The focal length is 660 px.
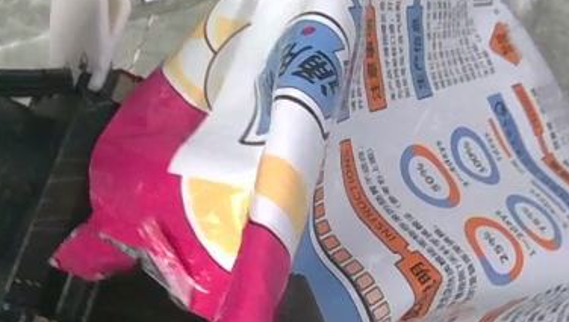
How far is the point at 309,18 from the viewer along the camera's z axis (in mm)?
168

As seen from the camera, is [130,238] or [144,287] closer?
[130,238]

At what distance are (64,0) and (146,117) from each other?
76 mm

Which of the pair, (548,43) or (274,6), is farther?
(548,43)

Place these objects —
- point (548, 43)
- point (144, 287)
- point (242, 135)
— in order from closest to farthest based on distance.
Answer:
point (242, 135), point (144, 287), point (548, 43)

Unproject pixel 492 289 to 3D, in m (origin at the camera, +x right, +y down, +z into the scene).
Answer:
(0.073, 0.045, 0.226)

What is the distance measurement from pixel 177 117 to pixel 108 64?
0.045 meters

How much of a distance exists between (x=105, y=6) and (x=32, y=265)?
3.42 inches

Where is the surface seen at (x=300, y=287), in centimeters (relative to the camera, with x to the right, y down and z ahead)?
(0.3, 2.5, 12.9)

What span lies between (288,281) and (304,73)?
51mm

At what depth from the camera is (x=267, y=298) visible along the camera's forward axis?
0.381 feet

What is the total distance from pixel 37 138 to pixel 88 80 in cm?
2.5

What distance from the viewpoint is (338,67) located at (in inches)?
6.26

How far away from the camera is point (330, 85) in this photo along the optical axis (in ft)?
0.508

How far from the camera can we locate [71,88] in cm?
21.7

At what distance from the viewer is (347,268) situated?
18.4cm

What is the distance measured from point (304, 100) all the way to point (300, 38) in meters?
0.021

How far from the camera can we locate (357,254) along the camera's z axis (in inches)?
7.41

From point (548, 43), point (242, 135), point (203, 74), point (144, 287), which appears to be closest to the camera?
point (242, 135)

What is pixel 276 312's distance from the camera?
113mm

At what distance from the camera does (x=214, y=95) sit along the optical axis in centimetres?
18.2

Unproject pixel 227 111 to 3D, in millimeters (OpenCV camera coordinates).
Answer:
(-15, -13, 174)
